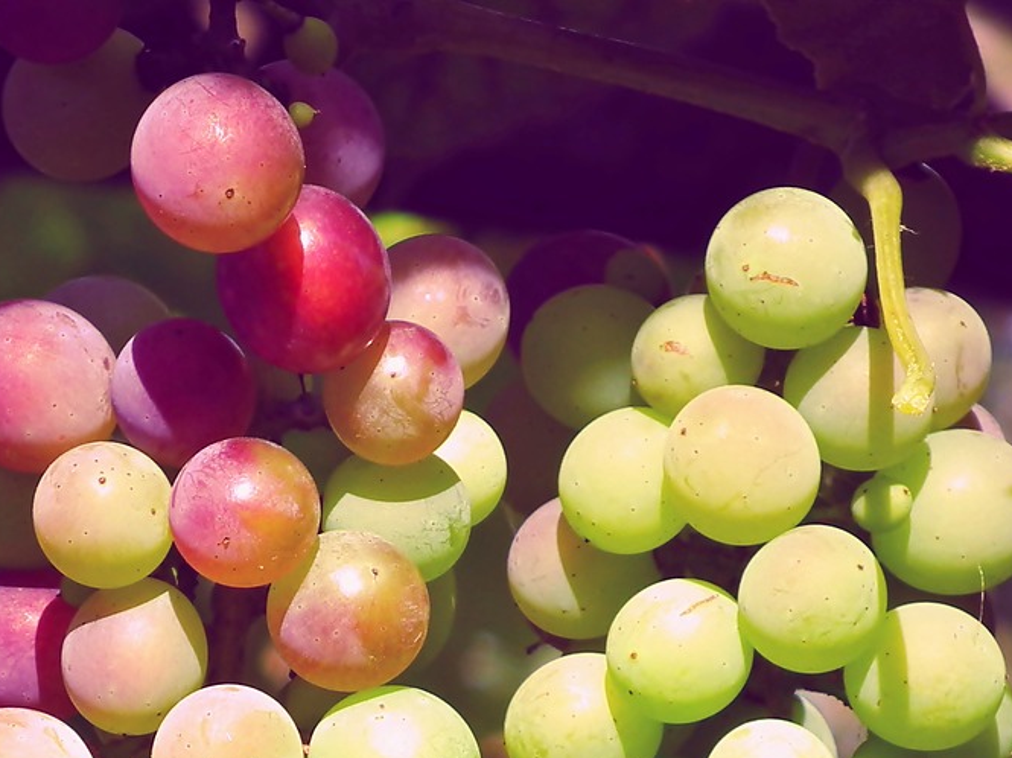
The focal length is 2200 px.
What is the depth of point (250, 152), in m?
0.210
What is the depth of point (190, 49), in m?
0.227
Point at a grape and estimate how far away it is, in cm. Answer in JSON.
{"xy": [953, 513], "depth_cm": 22.7}
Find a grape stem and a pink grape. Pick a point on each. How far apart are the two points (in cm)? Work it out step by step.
Grape stem: pixel (892, 276), depth ≈ 22.0 cm
Pink grape: pixel (308, 286), depth ≈ 21.7 cm
Gap in the image plane ≈ 5.8 cm
Depth gap = 22.0 − 21.7 = 0.3 cm
Distance = √(gap in the image plane² + depth gap²) = √(5.8² + 0.3²) = 5.8 cm
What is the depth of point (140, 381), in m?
0.221
